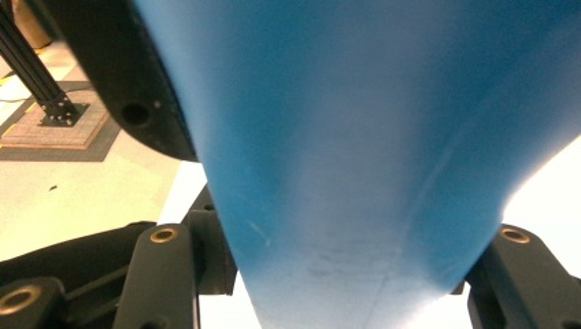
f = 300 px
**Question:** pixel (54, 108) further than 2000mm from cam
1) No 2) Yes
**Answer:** 1)

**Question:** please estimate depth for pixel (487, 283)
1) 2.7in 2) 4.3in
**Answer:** 1)

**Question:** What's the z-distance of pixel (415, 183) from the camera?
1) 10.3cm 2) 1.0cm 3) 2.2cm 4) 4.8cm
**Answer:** 4)

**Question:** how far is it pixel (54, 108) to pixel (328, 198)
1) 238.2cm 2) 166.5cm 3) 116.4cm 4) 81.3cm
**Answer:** 2)

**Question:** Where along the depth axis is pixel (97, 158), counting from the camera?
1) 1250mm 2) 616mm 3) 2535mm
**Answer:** 1)

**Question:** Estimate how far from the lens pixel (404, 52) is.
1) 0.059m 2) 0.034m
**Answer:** 2)

